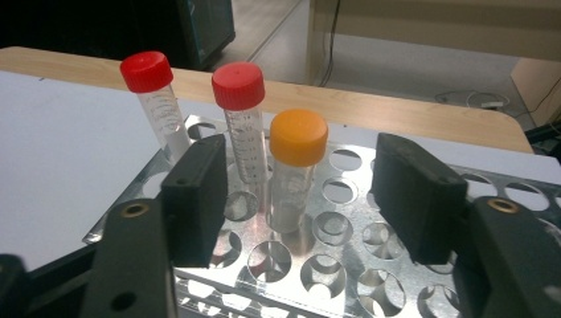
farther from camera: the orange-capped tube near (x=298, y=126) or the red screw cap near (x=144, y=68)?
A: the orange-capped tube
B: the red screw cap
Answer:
B: the red screw cap
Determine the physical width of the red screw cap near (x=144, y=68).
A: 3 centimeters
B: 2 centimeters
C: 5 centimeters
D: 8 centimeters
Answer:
B: 2 centimeters
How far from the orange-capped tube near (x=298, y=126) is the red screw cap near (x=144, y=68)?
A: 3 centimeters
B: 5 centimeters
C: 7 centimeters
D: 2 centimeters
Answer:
C: 7 centimeters
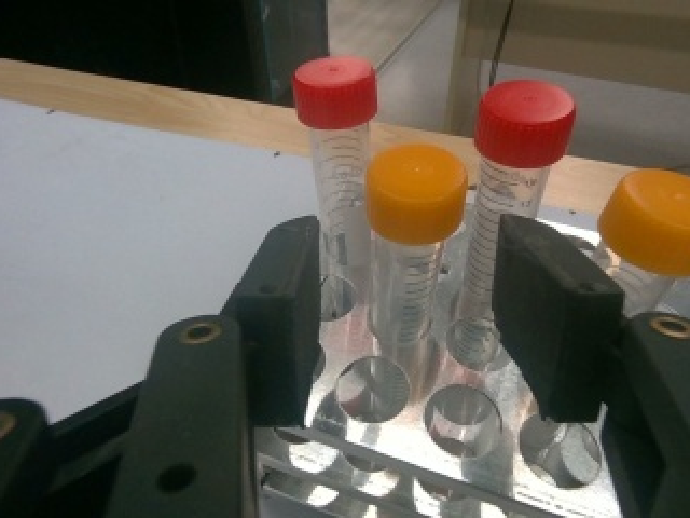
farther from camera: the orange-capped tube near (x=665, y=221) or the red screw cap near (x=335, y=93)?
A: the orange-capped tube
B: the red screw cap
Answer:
B: the red screw cap
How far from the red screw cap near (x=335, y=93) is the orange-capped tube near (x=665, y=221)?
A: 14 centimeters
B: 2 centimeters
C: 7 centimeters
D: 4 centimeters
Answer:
C: 7 centimeters
